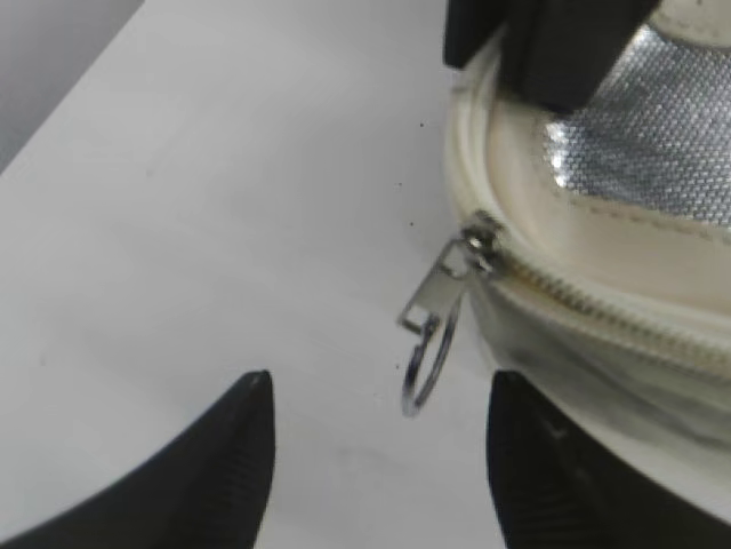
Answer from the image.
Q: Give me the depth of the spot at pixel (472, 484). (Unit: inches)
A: 8.1 inches
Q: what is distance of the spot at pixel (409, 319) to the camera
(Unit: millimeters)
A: 236 millimeters
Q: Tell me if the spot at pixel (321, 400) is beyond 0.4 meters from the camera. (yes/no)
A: no
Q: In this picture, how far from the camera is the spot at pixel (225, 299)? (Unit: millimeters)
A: 260 millimeters
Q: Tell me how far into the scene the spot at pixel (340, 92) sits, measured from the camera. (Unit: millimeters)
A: 283 millimeters
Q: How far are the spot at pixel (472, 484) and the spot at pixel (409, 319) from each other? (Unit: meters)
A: 0.067 meters
